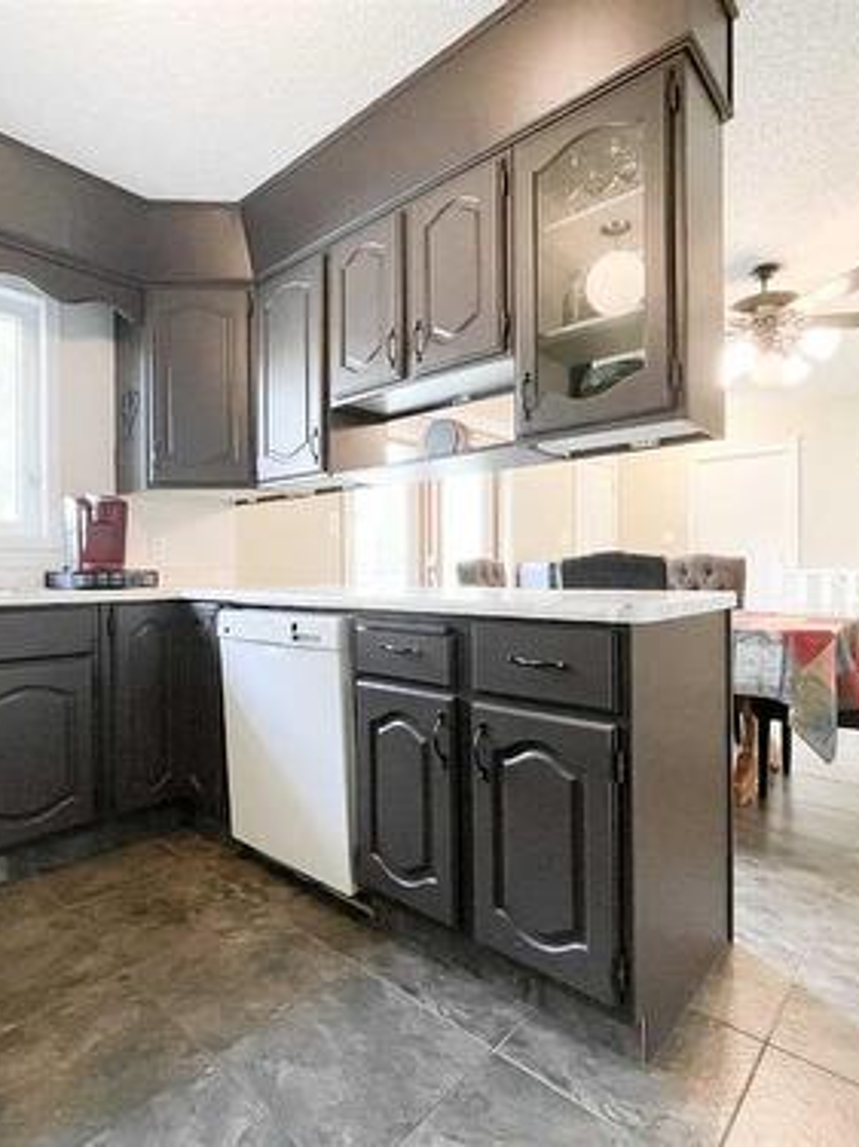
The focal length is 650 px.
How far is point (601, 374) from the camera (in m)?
1.729
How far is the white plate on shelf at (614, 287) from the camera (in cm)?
168.2
